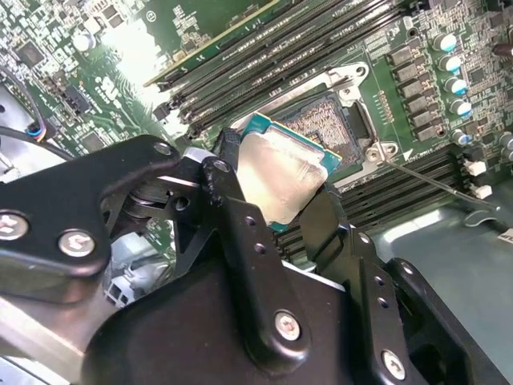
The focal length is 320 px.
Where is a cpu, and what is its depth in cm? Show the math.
Location: (283, 174)
Edge pixels: (241, 137), (312, 197)
Size in pixels = √((312 - 241)² + (197 - 137)²) = 93 px
True size ≈ 4.3 cm
Depth = focal length · true size / size in pixels = 320 · 4.3 / 93 = 14.8 cm
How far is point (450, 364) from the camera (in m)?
0.09
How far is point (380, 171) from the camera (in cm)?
21.5
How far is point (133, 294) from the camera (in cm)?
29.6
